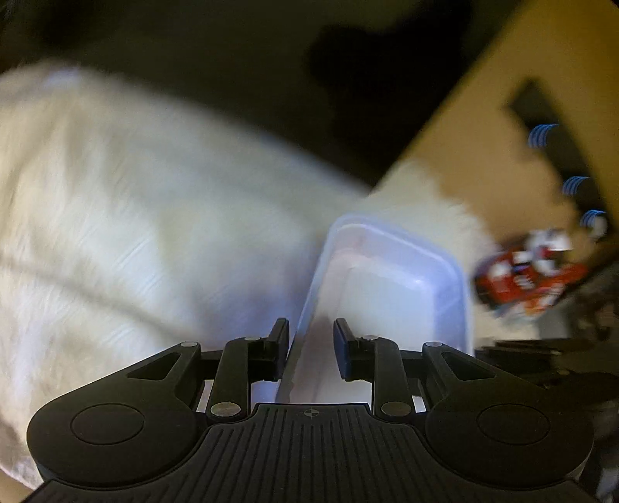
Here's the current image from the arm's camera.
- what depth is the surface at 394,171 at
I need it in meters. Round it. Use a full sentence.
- The distance from the camera to the surface at 394,171 is 0.47 meters.
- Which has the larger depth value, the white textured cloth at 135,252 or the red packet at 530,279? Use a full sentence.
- Out of the white textured cloth at 135,252 and the red packet at 530,279, the one further from the camera is the red packet.
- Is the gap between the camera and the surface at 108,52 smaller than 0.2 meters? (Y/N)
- N
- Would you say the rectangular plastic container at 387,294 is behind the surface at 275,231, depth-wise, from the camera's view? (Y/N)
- N
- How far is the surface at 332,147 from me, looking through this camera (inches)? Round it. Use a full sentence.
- The surface at 332,147 appears at a camera distance of 14 inches.
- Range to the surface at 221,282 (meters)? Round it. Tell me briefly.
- The surface at 221,282 sits 0.28 meters from the camera.
